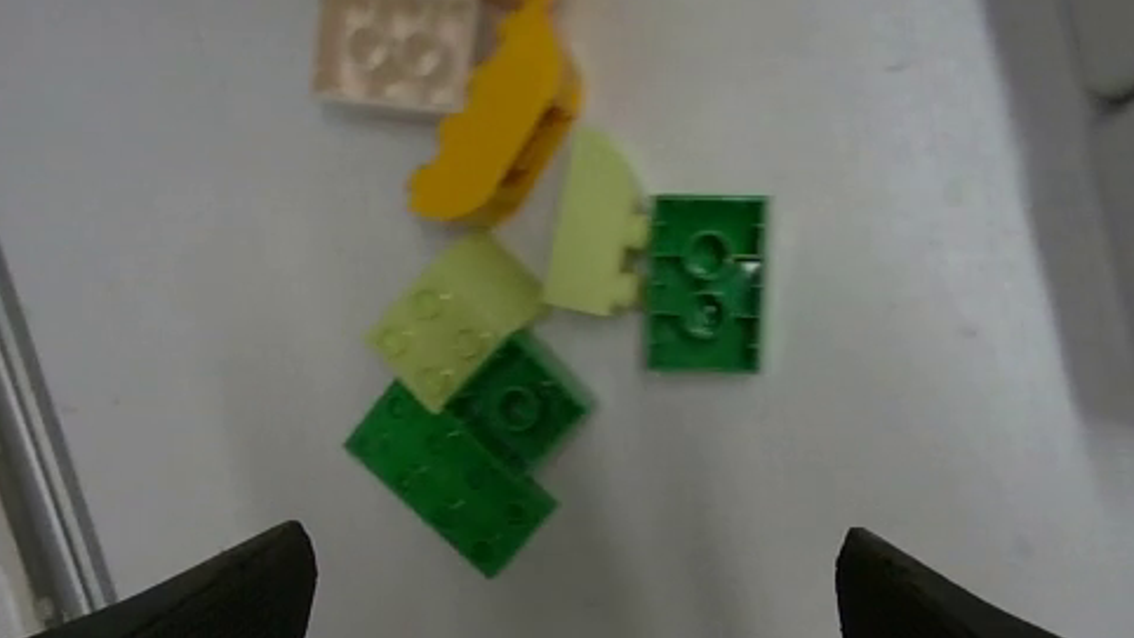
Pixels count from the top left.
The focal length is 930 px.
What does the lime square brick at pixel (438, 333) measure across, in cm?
About 3.0 cm across.
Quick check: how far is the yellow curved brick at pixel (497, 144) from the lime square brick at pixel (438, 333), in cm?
About 5.6 cm.
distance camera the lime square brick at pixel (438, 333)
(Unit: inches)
I'd say 10.6 in.
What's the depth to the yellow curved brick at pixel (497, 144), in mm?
Roughly 246 mm.
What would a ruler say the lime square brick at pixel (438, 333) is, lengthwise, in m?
0.049 m end to end.
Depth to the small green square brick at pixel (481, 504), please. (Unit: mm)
I'd say 283 mm.
